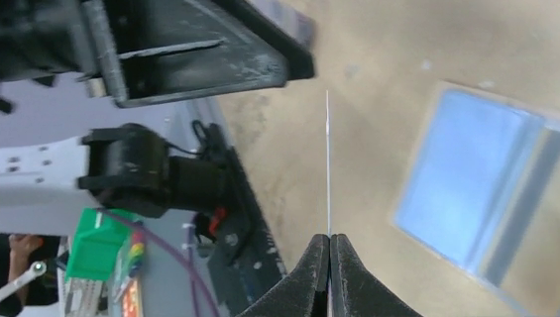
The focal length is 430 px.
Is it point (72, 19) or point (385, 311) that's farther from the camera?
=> Point (72, 19).
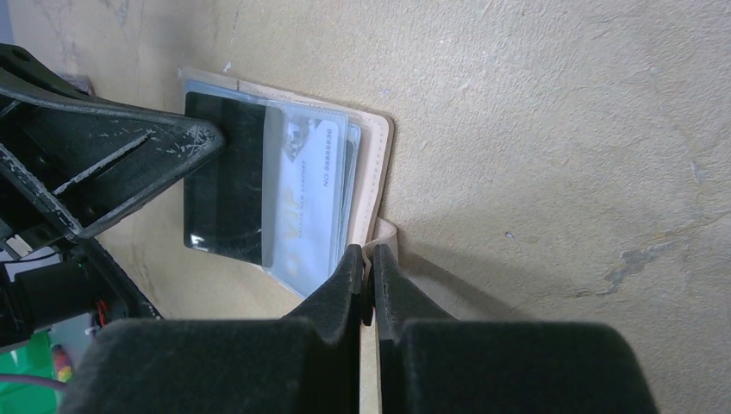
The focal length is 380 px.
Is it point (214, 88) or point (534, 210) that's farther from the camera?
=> Point (214, 88).
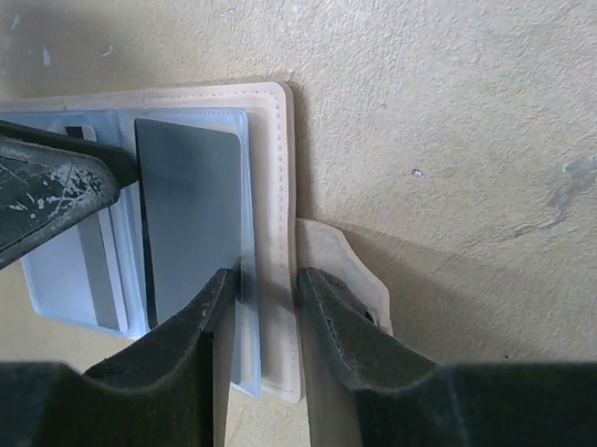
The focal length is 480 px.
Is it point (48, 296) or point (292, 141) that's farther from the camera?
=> Point (48, 296).
